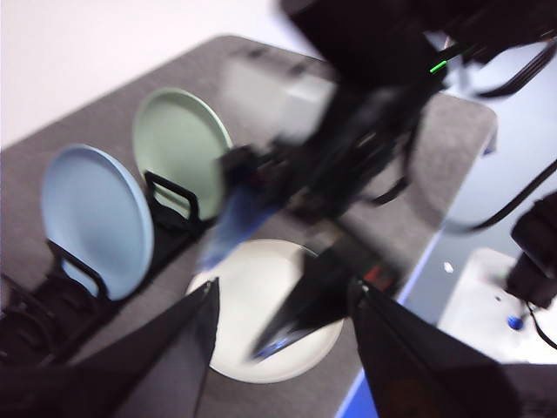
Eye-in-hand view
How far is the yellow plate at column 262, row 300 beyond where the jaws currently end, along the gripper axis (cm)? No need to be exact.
Roughly 34 centimetres.

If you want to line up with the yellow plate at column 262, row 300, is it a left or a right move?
Left, no doubt.

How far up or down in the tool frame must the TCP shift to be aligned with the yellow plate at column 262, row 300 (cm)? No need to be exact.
You'd move 23 centimetres down.

